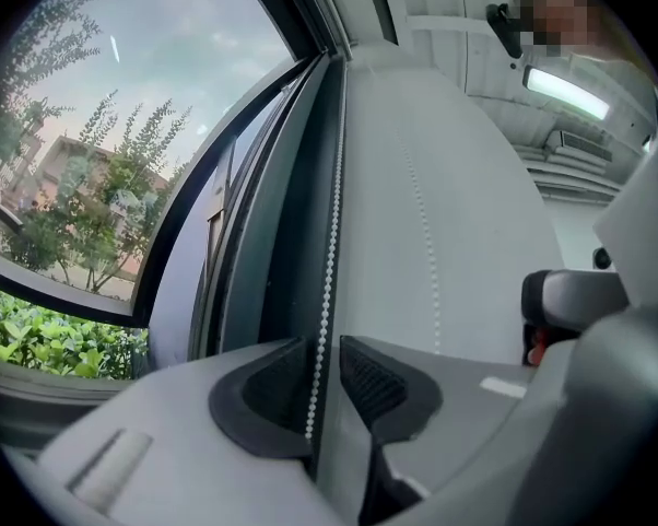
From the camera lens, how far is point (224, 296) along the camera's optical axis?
92 mm

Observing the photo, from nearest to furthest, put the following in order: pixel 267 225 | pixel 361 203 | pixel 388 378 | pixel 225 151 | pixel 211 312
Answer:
1. pixel 388 378
2. pixel 211 312
3. pixel 267 225
4. pixel 361 203
5. pixel 225 151

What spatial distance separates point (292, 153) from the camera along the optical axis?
0.479 ft

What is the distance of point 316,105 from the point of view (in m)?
0.196

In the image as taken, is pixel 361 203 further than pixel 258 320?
Yes

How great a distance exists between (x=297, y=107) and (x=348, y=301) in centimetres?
23.0

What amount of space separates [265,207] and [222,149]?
0.212 meters

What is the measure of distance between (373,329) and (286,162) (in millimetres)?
174

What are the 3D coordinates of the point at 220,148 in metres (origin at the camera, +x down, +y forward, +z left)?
(-0.185, 0.203, 0.176)

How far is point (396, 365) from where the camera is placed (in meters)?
0.069

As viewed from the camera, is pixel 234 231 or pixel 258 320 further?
pixel 258 320

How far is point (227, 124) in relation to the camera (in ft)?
0.649

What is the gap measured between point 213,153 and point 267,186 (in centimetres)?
19.4

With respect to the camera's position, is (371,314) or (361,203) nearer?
(371,314)

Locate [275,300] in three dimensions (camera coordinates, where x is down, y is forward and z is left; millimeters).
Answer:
(31, 133, 44)

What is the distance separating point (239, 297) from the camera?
111 mm

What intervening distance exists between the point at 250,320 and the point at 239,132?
1.008 feet

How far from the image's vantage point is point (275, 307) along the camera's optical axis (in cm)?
13.1

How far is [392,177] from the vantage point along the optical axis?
0.624ft

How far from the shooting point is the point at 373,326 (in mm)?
144

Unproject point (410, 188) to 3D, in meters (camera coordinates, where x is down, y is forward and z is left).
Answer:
(-0.092, 0.182, -0.101)

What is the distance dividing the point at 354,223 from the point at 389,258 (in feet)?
0.167

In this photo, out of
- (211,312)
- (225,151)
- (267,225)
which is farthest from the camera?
(225,151)
